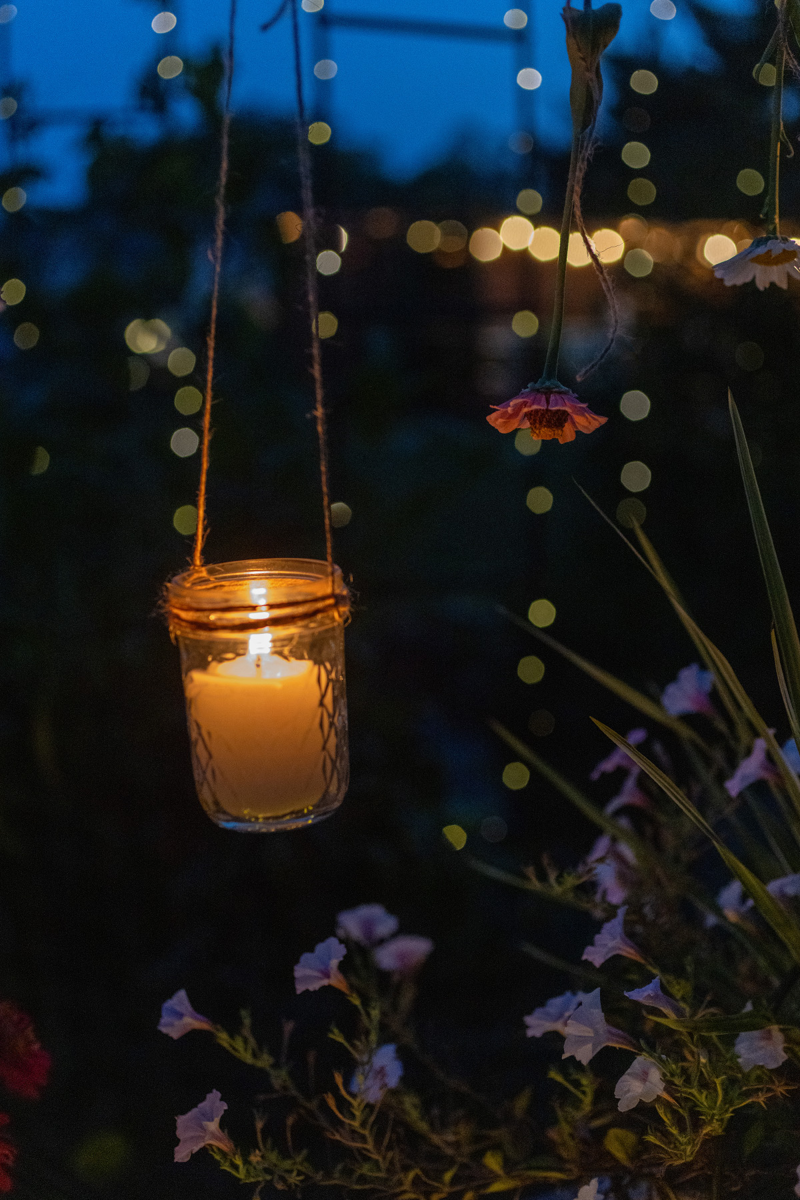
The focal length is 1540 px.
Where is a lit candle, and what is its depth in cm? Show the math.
Pixel: (258, 732)
Edges: (251, 636), (273, 816)
Apparent size = sqrt((273 - 251)**2 + (816 - 636)**2) = 181 px
Physical size ~ 7.1 cm
Depth = focal length * physical size / apparent size = 1540 * 7.1 / 181 = 60.4 cm
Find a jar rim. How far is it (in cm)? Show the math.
Pixel: (256, 594)
Edges: (165, 599), (345, 587)
Apparent size = sqrt((345 - 165)**2 + (599 - 587)**2) = 180 px
Physical size ~ 6.9 cm
Depth = focal length * physical size / apparent size = 1540 * 6.9 / 180 = 59.0 cm
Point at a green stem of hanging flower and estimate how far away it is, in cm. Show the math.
Pixel: (561, 270)
Edges: (551, 383), (575, 129)
Apparent size = sqrt((575 - 551)**2 + (383 - 129)**2) = 255 px
Physical size ~ 8.5 cm
Depth = focal length * physical size / apparent size = 1540 * 8.5 / 255 = 51.3 cm
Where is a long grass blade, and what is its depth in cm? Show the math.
Pixel: (612, 684)
Edges: (499, 610), (708, 749)
Apparent size = sqrt((708 - 499)**2 + (749 - 610)**2) = 251 px
Physical size ~ 11.4 cm
Depth = focal length * physical size / apparent size = 1540 * 11.4 / 251 = 69.9 cm
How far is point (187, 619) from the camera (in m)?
0.579
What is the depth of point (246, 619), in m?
0.569
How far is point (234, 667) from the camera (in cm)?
60.9
